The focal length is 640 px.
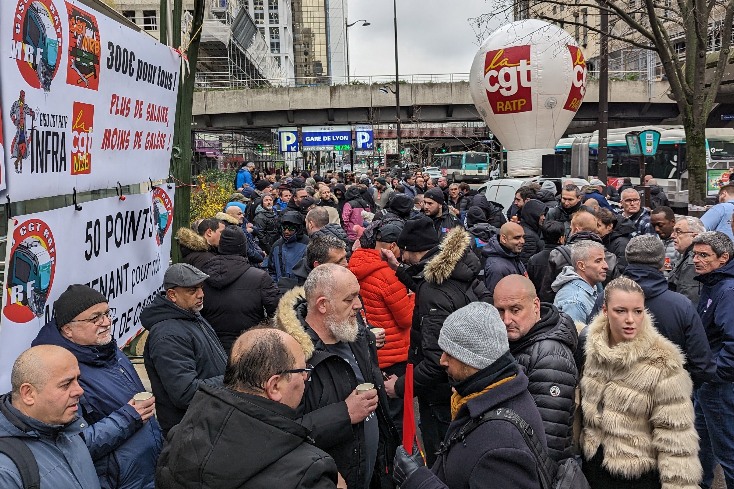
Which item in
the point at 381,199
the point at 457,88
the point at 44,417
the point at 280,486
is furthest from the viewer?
the point at 457,88

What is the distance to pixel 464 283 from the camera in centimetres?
441

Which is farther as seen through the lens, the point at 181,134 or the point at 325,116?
the point at 325,116

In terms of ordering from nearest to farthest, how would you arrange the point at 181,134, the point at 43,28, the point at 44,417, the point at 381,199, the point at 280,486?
the point at 280,486 → the point at 44,417 → the point at 43,28 → the point at 181,134 → the point at 381,199

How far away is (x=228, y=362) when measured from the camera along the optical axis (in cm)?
218

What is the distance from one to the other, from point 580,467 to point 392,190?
12544mm

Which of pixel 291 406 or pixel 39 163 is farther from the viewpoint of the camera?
pixel 39 163

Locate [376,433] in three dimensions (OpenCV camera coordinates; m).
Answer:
(0.05, 0.94, 3.23)

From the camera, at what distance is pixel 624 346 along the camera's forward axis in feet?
10.5

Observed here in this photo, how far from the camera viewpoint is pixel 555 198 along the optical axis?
37.7 ft

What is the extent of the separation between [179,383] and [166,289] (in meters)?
0.54

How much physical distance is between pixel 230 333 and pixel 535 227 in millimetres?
4657

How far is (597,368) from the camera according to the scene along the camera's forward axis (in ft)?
11.0

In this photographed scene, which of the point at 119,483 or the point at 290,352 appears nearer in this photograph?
the point at 290,352

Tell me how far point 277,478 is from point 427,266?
8.61ft

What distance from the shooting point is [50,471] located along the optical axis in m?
2.31

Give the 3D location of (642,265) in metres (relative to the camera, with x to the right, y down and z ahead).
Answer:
(1.78, 0.14, 4.07)

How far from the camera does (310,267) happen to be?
5.11 metres

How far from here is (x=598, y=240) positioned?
17.3ft

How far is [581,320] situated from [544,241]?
3.43 m

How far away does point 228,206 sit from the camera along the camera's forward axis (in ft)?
28.6

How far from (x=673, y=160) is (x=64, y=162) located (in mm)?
29153

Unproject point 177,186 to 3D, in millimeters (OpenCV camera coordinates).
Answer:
(-1572, -480, 5322)
